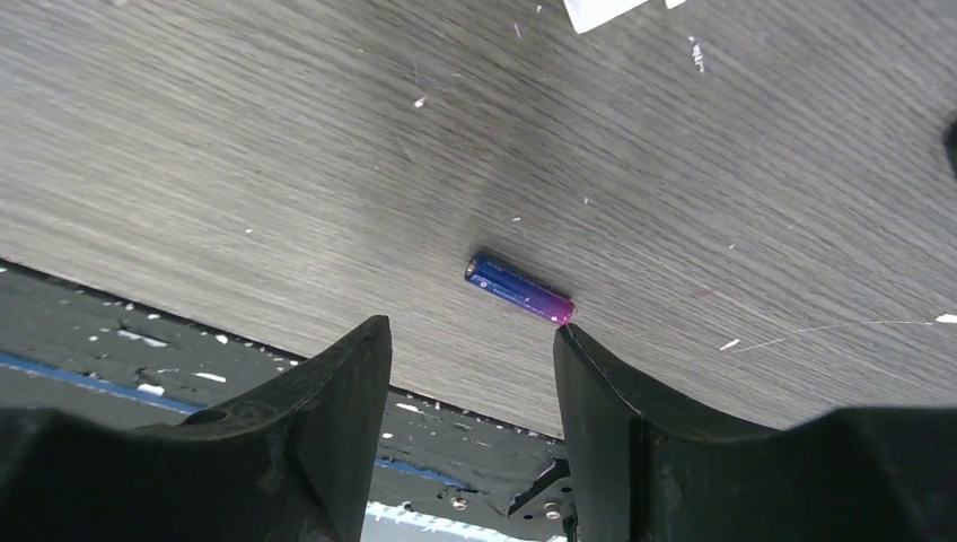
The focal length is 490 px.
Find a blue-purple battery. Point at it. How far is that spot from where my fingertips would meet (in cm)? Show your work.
Where the fingertips would meet: pixel (471, 328), depth ≈ 14.9 cm
Blue-purple battery: pixel (490, 276), depth ≈ 17.1 cm
Forward = object depth - fingertip depth = 17.1 - 14.9 = 2.2 cm
Right of the fingertips ≈ 0.6 cm
Down from the fingertips ≈ -1.6 cm
Straight-line distance = √(forward² + right² + down²) = √(2.2² + 0.6² + (-1.6)²) = 2.8 cm
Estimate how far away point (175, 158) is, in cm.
15.2
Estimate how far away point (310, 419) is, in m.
0.077
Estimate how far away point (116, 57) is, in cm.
13.2
